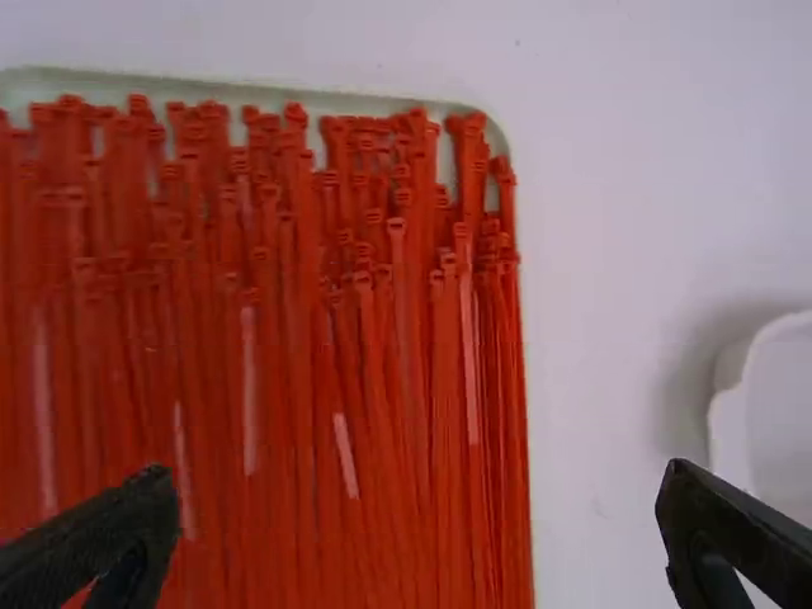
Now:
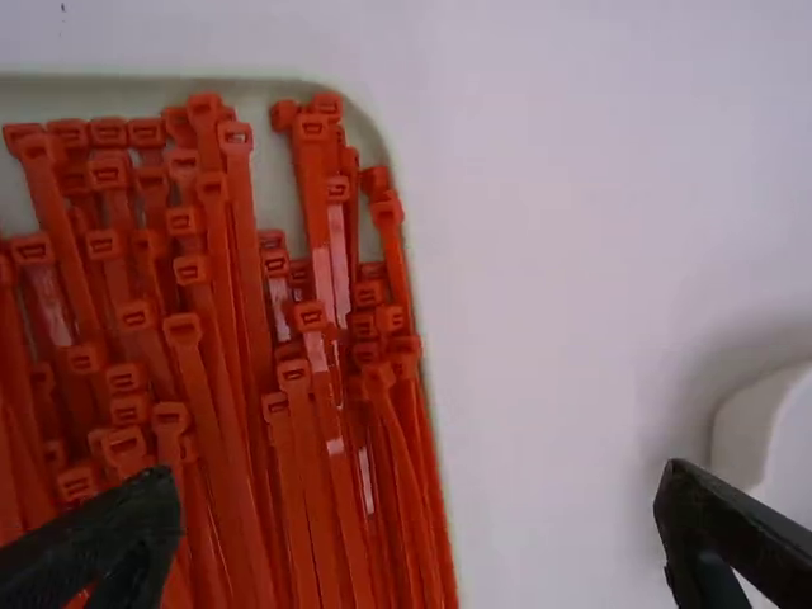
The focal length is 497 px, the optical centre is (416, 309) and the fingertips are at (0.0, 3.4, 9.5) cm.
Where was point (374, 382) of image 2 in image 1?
[492, 272]
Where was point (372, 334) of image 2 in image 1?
[492, 248]
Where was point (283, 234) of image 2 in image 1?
[446, 187]
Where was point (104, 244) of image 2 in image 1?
[361, 178]
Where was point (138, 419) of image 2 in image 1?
[369, 270]
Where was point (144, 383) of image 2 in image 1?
[373, 251]
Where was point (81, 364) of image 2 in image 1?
[344, 238]
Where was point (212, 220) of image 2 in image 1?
[417, 171]
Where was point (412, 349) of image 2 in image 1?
[514, 259]
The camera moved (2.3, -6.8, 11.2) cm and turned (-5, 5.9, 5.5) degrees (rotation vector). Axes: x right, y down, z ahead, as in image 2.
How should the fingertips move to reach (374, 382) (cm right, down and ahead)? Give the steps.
In image 1: (492, 272)
Lens distortion: small
Corrected for the turn = (492, 272) rotated by (5, -5.9, -5.5) degrees = (435, 224)
Disparity in y = 224 - 382 = -158 px
Pixels from centre = 224 - 309 = -85 px
Depth = (focal length × move down - pixels from centre × move ahead) / disparity = (497 × (-6.8) - (-85) × 11.2) / (-158) = (-3379.6 - (-952)) / (-158) = -2427.6 / (-158) = 15.4 cm
Right of the camera = (x - centre x) × depth / focal length = (374 - 416) × 15.4 / 497 = -1.3 cm
Down from the camera = (y - centre y) × depth / focal length = (382 - 309) × 15.4 / 497 = 2.3 cm
Offset = (right, down, depth) - fingertips = (-1.3, 2.3, 15.4) - (0.0, 3.4, 9.5) = (-1.3, -1.1, 5.9) cm
Between the fingers? no
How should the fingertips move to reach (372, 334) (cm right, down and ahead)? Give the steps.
In image 1: (492, 248)
Lens distortion: small
Corrected for the turn = (492, 248) rotated by (5, -5.9, -5.5) degrees = (433, 200)
Disparity in y = 200 - 334 = -134 px
Pixels from centre = 200 - 309 = -109 px
Depth = (focal length × move down - pixels from centre × move ahead) / disparity = (497 × (-6.8) - (-109) × 11.2) / (-134) = (-3379.6 - (-1220.8)) / (-134) = -2158.8 / (-134) = 16.1 cm
Right of the camera = (x - centre x) × depth / focal length = (372 - 416) × 16.1 / 497 = -1.4 cm
Down from the camera = (y - centre y) × depth / focal length = (334 - 309) × 16.1 / 497 = 0.8 cm
Offset = (right, down, depth) - fingertips = (-1.4, 0.8, 16.1) - (0.0, 3.4, 9.5) = (-1.4, -2.6, 6.6) cm
Between the fingers? no
